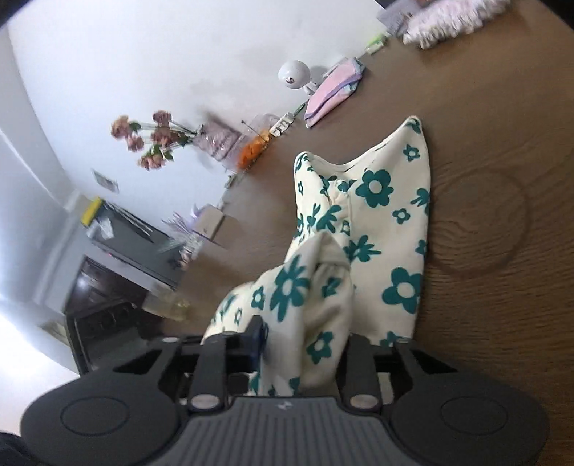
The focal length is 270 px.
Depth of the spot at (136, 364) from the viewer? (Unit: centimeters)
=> 6.6 centimeters
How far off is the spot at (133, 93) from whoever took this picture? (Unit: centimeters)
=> 93.7 centimeters
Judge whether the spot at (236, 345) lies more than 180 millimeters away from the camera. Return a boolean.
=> false
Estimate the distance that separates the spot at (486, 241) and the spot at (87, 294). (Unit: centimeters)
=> 458.0 centimeters
